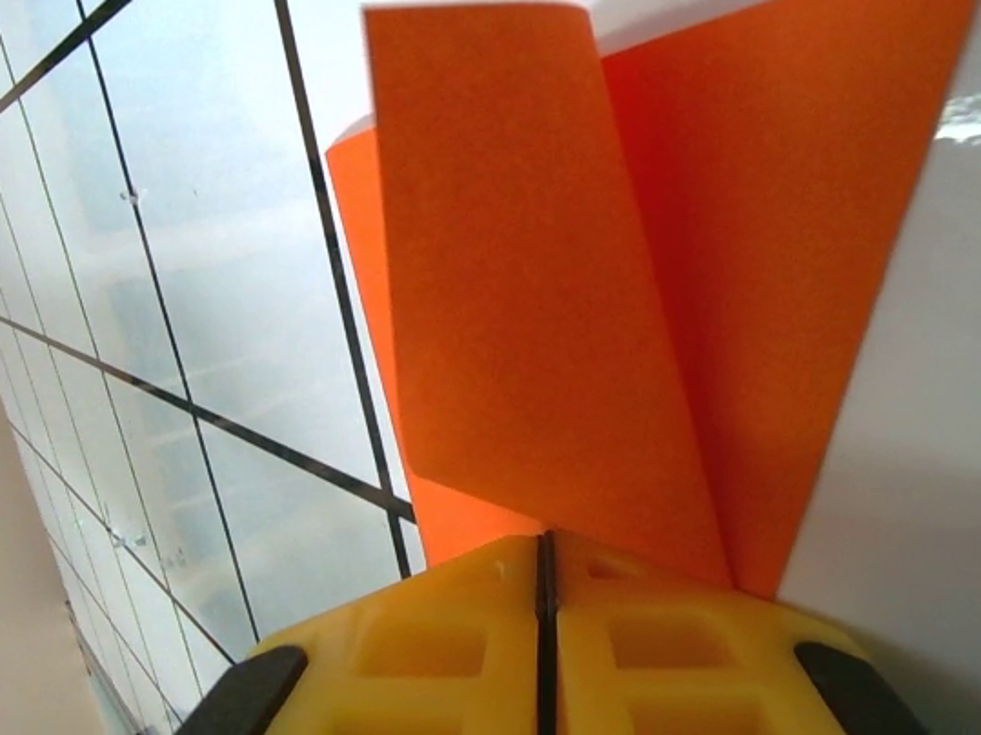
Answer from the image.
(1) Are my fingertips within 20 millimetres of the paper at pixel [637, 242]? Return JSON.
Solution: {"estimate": false}
